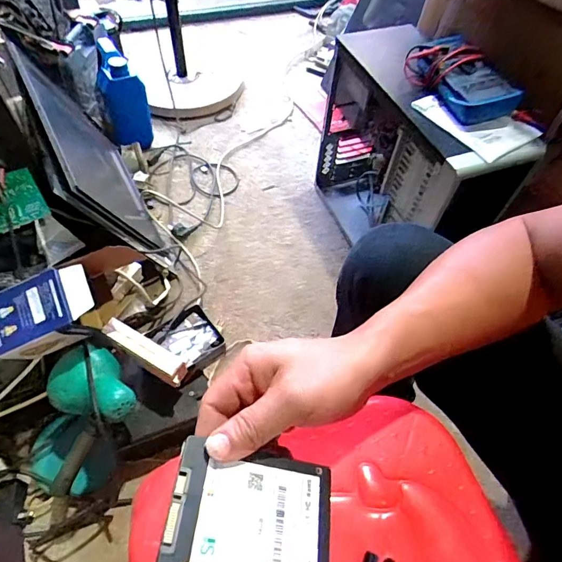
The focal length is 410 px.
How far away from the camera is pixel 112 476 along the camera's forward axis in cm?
71.9

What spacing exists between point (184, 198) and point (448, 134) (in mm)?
686

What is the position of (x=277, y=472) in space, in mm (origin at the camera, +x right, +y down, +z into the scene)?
(-2, 120, 260)

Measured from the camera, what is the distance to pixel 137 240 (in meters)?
0.825

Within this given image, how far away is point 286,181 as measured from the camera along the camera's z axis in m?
1.077

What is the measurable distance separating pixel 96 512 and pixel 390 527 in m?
0.583

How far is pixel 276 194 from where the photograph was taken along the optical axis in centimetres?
105.9

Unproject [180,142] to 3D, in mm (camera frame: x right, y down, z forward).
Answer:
(-276, -381, 1131)

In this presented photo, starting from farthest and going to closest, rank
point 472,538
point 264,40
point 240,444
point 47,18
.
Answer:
point 264,40, point 47,18, point 472,538, point 240,444

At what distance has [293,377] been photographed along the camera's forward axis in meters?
0.251

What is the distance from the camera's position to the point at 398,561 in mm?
301

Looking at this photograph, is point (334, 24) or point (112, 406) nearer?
point (112, 406)

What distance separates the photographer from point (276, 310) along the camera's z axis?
90.6 cm

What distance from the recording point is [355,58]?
25.33 inches

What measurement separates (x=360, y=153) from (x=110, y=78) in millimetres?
607

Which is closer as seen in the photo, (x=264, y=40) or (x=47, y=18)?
(x=47, y=18)

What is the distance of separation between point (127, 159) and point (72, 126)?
19.2 centimetres

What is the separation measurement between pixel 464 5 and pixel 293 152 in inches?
25.48

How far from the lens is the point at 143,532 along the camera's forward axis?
30.9 centimetres

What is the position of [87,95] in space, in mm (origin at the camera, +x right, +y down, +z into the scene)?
(-506, -484, 1077)

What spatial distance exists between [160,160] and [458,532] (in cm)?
104.7

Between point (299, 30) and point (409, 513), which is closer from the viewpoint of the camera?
point (409, 513)

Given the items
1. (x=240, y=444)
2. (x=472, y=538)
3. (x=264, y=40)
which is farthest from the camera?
(x=264, y=40)
